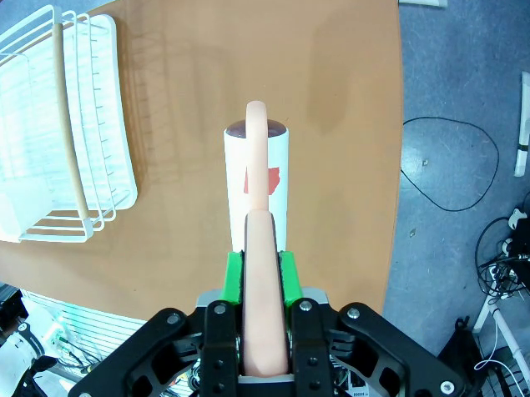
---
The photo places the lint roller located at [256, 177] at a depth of 16.8 centimetres.
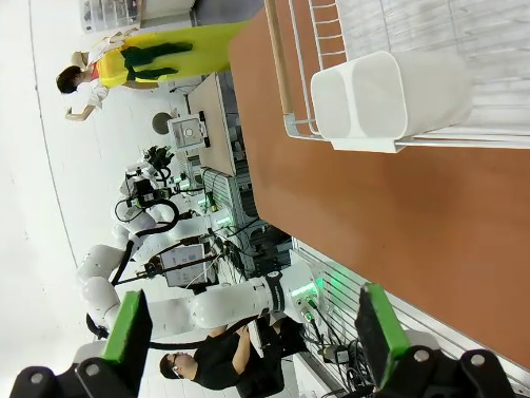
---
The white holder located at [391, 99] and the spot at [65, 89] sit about 301.8 centimetres from each other.
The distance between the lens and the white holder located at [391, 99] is 33.6 centimetres.
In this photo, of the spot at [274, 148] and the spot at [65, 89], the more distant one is the spot at [65, 89].
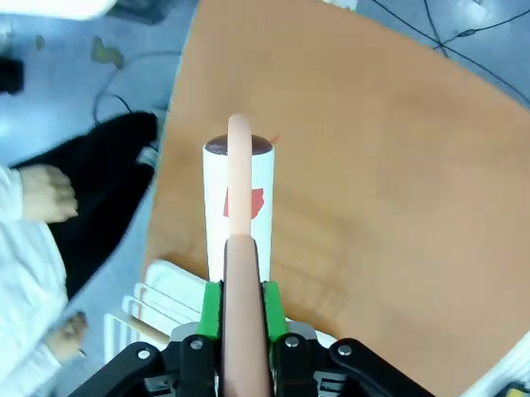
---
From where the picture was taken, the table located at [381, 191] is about 38.1 centimetres away.
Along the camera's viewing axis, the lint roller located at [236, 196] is 15.5 centimetres out.
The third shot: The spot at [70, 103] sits 122.0 centimetres from the camera.
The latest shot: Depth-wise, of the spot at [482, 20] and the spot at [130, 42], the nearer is the spot at [482, 20].
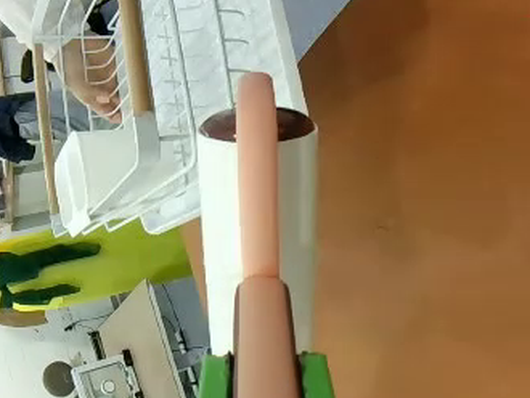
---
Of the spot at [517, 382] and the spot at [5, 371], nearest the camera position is the spot at [517, 382].
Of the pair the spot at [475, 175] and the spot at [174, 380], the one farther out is the spot at [174, 380].
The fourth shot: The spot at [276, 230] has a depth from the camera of 17.5 centimetres.
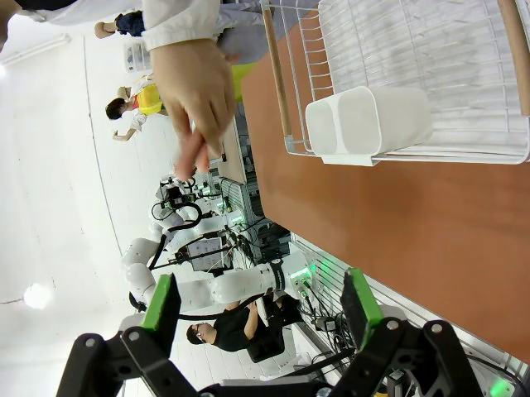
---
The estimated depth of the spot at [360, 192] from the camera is 58.8 centimetres.
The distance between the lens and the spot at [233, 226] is 231.5 centimetres.
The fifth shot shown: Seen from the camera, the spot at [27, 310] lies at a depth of 498.6 centimetres.
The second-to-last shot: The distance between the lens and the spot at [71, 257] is 285.1 centimetres.
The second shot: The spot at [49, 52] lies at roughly 483.7 centimetres from the camera.
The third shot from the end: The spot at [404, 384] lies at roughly 8.4 centimetres from the camera.
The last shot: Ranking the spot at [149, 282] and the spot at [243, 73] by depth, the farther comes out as the spot at [243, 73].
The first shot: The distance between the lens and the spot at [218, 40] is 36.4 centimetres.
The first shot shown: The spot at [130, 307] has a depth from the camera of 56.5 centimetres.
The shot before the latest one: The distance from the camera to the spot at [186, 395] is 189.1 centimetres.
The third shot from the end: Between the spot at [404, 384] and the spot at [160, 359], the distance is 7.6 centimetres.
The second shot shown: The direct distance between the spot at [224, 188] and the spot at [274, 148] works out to 139.4 centimetres.
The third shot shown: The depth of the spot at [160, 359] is 9.8 centimetres.
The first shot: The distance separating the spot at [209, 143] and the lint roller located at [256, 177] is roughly 26.8 centimetres.
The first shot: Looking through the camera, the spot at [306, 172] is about 41.1 centimetres away.
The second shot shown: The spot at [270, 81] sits 93.3 centimetres from the camera.
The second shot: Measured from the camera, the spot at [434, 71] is 29.6 centimetres away.
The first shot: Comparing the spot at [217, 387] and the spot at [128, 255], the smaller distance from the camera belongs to the spot at [217, 387].
